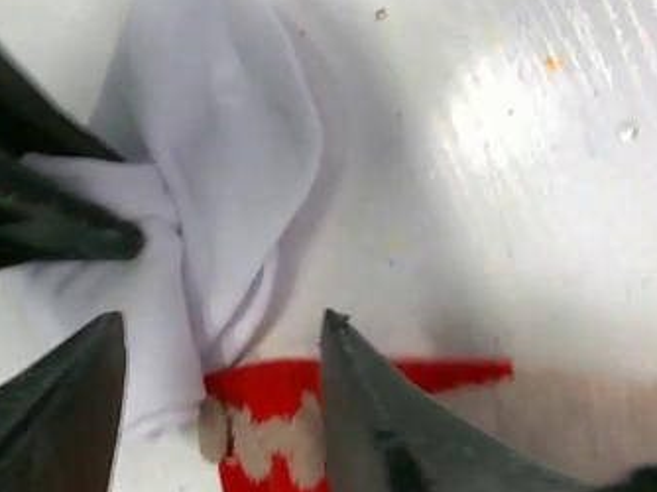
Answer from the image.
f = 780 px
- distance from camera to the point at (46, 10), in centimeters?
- It's about 25.3 cm away.
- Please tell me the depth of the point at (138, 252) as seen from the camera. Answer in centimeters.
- Roughly 21.5 cm from the viewpoint.
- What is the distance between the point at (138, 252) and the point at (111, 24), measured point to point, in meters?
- They're about 0.077 m apart.
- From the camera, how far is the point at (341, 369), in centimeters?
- 11.9 cm from the camera.
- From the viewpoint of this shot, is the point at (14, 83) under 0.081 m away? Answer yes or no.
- No.
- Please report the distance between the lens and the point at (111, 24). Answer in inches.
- Roughly 9.4 in.
